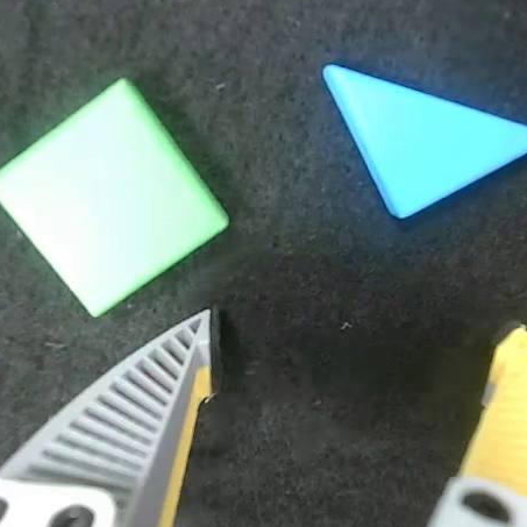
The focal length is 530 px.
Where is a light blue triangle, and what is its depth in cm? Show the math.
Position in the image: (425, 137)
Opposite edges: (401, 218), (439, 98)
Size in the image = √((439 − 401)² + (218 − 98)²) = 126 px
Real size ≈ 2.4 cm
Depth = focal length × real size / size in the image = 530 × 2.4 / 126 = 10.1 cm
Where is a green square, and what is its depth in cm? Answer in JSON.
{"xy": [106, 197], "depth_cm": 10.6}
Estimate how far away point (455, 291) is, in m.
0.122
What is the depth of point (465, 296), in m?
0.123
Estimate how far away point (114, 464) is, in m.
0.083
